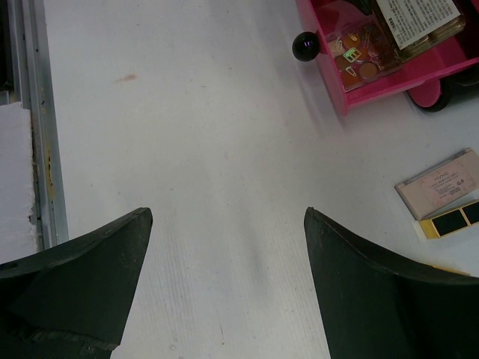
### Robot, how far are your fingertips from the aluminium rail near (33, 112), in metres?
0.389 m

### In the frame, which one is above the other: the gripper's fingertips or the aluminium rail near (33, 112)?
The aluminium rail near (33, 112)

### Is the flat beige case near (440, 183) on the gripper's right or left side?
Right

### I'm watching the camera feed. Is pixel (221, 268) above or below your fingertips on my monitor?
Below

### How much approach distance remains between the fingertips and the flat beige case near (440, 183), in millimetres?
134 mm

